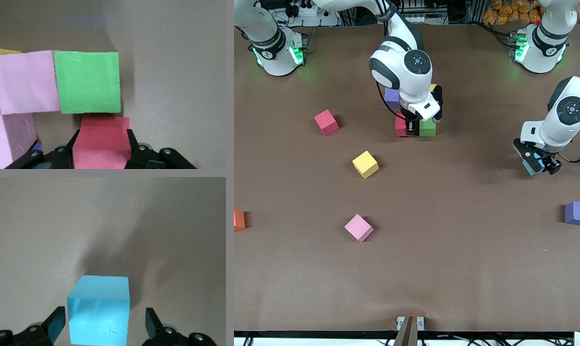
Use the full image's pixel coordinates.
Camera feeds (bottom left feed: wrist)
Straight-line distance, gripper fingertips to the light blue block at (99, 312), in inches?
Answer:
1.3
